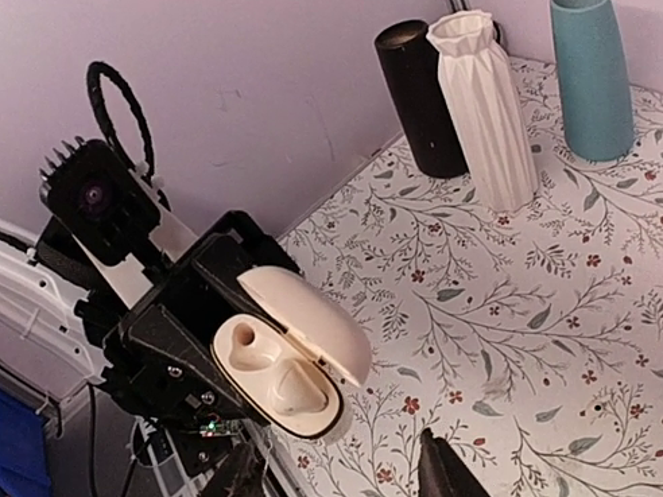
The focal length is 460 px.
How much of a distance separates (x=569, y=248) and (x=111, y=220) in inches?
18.24

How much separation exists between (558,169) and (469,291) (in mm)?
214

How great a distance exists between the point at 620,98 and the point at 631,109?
3.9 centimetres

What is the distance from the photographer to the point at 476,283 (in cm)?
50.1

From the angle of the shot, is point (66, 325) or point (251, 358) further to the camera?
point (66, 325)

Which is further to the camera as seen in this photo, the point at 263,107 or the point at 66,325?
the point at 263,107

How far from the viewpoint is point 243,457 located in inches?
3.39

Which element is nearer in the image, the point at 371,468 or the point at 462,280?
the point at 371,468

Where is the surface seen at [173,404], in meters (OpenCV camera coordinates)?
(-0.079, 0.079, 0.213)

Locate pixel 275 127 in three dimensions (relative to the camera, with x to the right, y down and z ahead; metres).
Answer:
(-0.088, -0.190, 0.700)

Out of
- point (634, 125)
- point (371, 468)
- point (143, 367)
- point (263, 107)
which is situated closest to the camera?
point (143, 367)

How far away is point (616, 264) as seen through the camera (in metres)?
0.428

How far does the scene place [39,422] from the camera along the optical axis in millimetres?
648

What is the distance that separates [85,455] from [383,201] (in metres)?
0.593

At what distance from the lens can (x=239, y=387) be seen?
14.2 centimetres

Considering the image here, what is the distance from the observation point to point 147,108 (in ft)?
1.913

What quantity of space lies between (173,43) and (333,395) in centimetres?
58.0

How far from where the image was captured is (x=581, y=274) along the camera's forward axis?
17.43 inches

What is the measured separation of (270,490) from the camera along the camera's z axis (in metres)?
0.445

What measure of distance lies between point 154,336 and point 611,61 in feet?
1.666

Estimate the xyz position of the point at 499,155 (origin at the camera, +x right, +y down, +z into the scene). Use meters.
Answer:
(0.186, -0.101, 0.478)

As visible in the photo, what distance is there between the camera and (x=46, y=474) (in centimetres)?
57.3

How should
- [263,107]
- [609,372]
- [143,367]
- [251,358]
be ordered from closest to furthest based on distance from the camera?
[251,358] < [143,367] < [609,372] < [263,107]
